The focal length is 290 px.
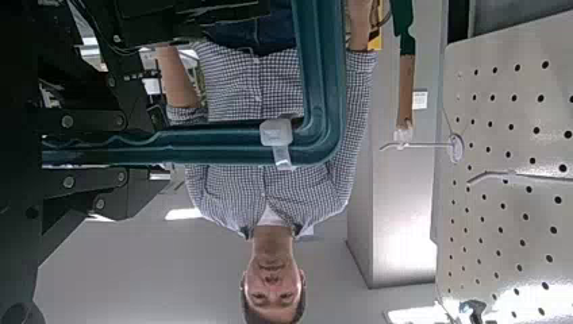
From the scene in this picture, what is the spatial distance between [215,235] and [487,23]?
3413 millimetres

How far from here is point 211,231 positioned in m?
3.513

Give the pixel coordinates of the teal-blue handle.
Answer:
[189, 145]

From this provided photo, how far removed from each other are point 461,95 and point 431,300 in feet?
8.252

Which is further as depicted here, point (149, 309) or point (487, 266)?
point (149, 309)

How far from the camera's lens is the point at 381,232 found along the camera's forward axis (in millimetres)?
2309

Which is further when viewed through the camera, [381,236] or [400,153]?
[381,236]

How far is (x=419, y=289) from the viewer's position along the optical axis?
8.195ft

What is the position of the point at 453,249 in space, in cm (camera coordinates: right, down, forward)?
(23.7, 12.1, 41.8)

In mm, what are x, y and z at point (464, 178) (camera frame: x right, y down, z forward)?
(228, 18, 378)

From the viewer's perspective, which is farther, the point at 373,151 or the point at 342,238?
the point at 342,238

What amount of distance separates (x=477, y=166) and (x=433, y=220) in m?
0.205

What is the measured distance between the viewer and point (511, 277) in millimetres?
314

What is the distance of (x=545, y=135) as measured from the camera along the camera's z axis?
26.0 cm

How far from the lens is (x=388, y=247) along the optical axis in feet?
7.746

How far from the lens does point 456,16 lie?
376 mm

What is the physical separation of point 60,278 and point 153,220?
113.5 cm

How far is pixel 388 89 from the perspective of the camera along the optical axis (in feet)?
6.651
